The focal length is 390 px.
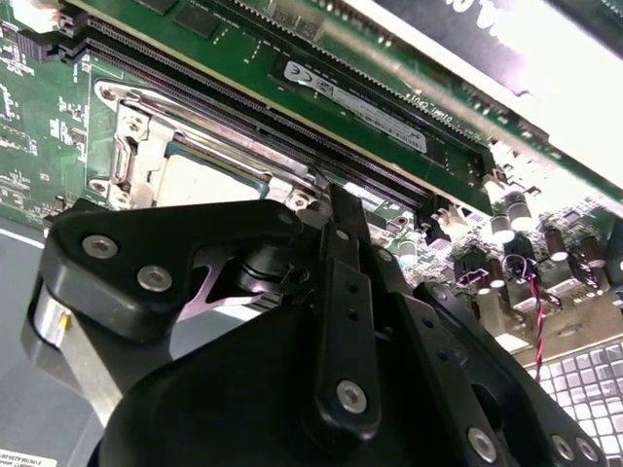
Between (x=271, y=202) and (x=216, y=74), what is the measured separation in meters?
0.043

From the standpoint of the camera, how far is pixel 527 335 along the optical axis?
18.0 centimetres

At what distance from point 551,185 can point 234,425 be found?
14.3cm

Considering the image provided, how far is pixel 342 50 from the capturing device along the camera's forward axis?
0.118m

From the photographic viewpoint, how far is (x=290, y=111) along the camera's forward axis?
9.8cm

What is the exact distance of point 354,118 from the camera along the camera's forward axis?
0.110 metres

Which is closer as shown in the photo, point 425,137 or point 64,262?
point 64,262

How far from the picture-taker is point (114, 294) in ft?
0.224

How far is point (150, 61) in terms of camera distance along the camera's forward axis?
0.128 m

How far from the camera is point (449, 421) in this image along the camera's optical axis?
67 millimetres

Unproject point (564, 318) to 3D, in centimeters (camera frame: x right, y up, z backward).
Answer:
(11.6, -4.0, -17.4)

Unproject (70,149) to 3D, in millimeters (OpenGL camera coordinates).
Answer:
(-105, 35, -167)

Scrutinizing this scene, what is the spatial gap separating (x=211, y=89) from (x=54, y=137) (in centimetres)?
8.0

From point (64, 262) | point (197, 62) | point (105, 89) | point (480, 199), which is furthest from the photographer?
point (105, 89)

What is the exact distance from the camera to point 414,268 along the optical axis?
7.71 inches

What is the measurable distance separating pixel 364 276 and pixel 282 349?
0.033 m

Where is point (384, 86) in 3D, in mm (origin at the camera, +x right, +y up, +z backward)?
(24, 47, -124)

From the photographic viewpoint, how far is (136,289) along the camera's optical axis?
0.070 m

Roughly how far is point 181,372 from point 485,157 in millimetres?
117

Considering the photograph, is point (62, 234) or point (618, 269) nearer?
point (62, 234)

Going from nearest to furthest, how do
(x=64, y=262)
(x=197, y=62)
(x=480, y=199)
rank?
1. (x=64, y=262)
2. (x=197, y=62)
3. (x=480, y=199)

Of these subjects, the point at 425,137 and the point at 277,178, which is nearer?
the point at 425,137

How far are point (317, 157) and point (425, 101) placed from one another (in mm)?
43
